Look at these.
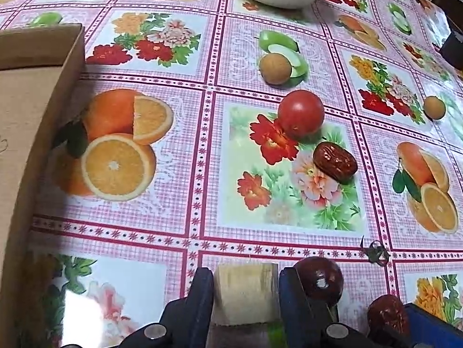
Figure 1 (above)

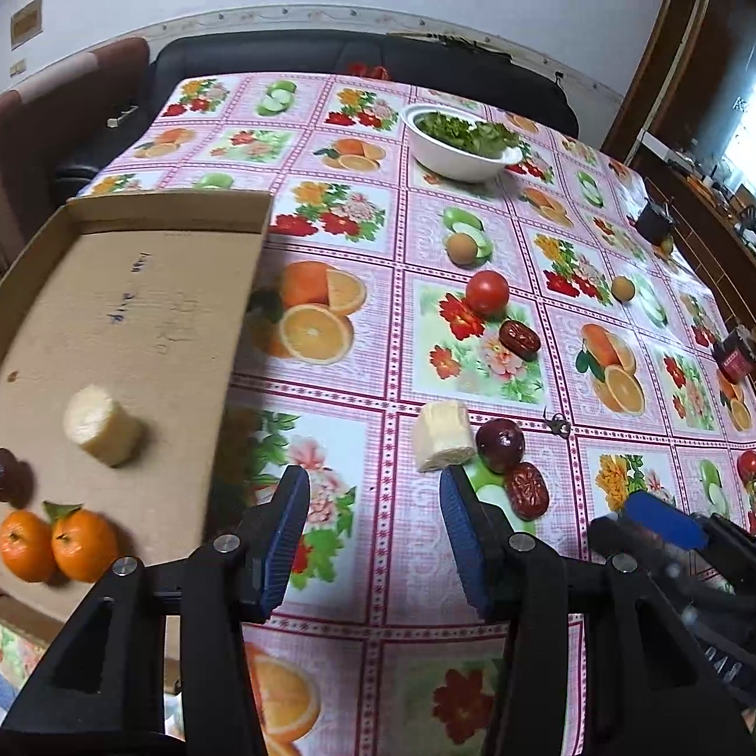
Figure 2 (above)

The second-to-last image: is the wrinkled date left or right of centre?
right
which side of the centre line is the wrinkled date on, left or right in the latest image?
right
